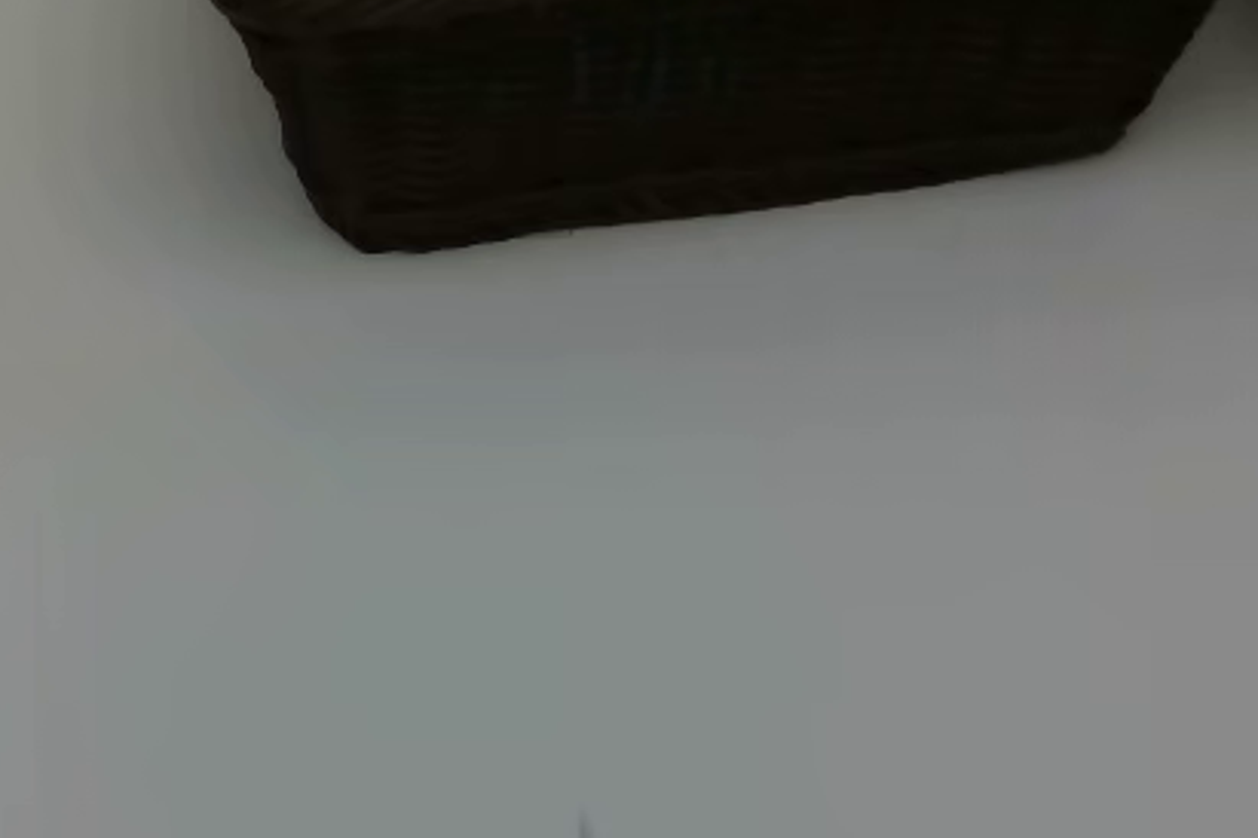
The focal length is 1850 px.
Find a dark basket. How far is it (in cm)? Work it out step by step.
Position in the image: (736, 105)
Edge pixels: (264, 87), (1158, 87)
Size in pixels = 1158 - 264 = 894 px
Real size ≈ 22.9 cm
Depth = focal length · real size / size in pixels = 1850 · 22.9 / 894 = 47.4 cm
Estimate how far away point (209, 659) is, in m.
0.419
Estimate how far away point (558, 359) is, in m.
0.472
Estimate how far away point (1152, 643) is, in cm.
40.5
